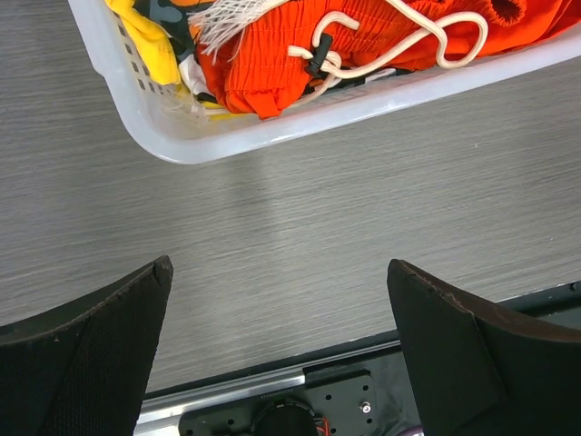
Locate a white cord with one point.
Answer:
(397, 52)

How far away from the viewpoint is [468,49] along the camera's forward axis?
0.768ft

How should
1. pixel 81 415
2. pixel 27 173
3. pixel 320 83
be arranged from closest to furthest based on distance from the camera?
pixel 81 415 < pixel 320 83 < pixel 27 173

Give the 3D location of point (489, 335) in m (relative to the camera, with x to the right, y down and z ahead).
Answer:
(0.043, 0.025, 0.076)

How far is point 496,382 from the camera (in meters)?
0.074

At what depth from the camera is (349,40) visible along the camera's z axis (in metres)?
0.224

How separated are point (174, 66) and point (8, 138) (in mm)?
168

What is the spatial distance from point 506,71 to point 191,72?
21.1 centimetres

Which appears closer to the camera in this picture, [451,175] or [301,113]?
[301,113]

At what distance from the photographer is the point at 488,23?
0.221 m

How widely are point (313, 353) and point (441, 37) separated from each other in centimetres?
29.7

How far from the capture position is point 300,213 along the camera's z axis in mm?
336

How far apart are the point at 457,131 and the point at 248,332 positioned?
285 millimetres

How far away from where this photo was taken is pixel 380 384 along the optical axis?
0.379m

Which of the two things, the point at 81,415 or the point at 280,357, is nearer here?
the point at 81,415

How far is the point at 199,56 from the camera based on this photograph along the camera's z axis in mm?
228

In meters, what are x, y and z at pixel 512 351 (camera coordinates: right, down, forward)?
(0.043, 0.026, 0.069)

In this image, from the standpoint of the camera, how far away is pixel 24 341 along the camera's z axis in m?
0.063
